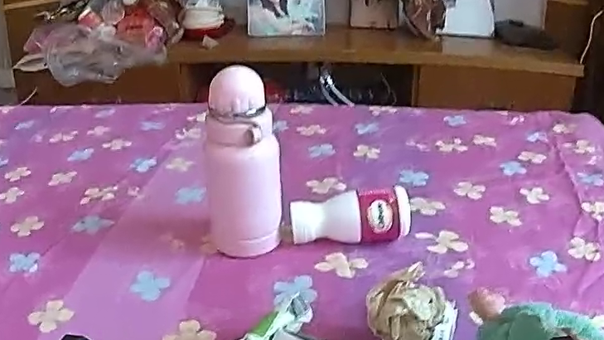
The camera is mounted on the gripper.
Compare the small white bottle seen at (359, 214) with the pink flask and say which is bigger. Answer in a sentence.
When sizing up the small white bottle seen at (359, 214) and the pink flask, the larger one is the pink flask.

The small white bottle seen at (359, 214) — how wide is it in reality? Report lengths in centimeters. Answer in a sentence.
The span of the small white bottle seen at (359, 214) from edge to edge is 4.8 centimetres.

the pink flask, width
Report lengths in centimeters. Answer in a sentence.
The true width of the pink flask is 6.5 centimetres.

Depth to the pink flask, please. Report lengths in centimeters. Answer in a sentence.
The estimated depth of the pink flask from the camera is 43.9 centimetres.

